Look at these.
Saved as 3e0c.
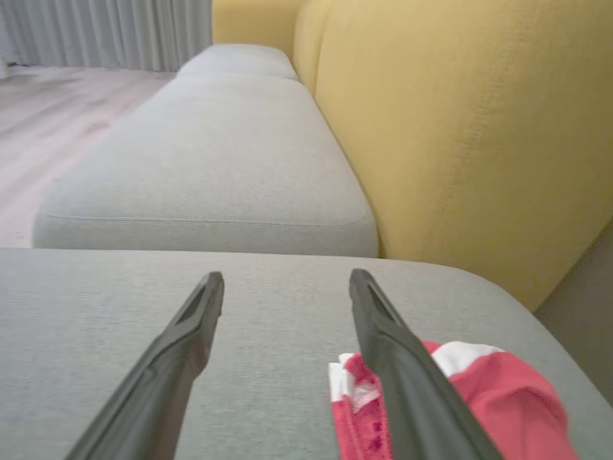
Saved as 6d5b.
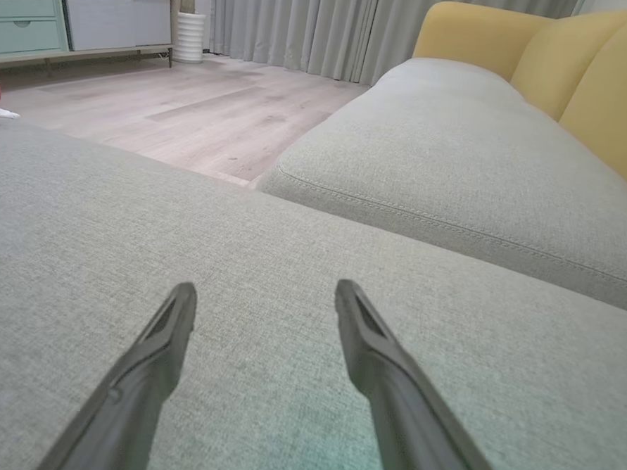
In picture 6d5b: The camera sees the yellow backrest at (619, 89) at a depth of 94.3 centimetres.
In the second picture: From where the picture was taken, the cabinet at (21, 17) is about 157.5 centimetres away.
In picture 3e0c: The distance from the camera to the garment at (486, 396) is 18.9 centimetres.
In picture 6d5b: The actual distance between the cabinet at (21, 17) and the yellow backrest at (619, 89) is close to 239.6 centimetres.
